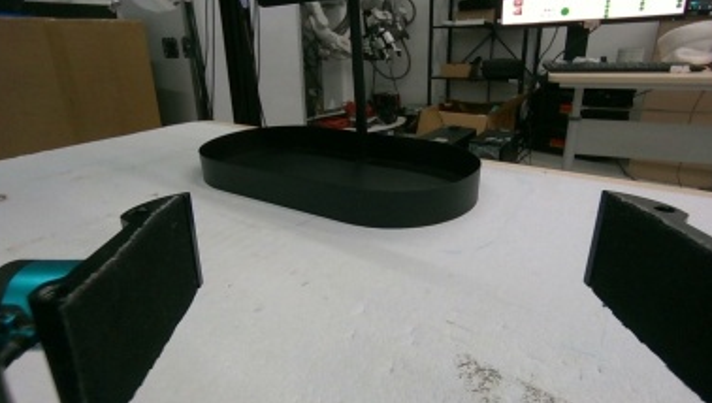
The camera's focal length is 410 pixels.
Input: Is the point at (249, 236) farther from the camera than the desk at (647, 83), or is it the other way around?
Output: The desk at (647, 83)
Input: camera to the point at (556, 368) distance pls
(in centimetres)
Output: 17.8cm
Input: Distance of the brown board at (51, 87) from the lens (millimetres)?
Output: 1685mm
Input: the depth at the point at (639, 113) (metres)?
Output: 2.195m
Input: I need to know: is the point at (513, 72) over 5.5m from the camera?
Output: No
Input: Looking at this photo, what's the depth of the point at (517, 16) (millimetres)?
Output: 1548mm
